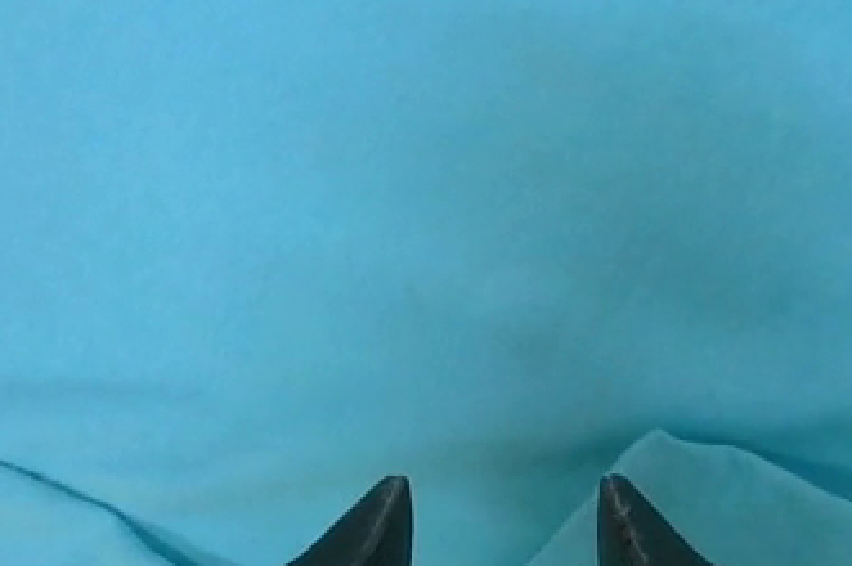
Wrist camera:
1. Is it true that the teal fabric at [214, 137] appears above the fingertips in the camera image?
yes
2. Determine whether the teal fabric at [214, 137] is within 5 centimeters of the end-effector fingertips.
no
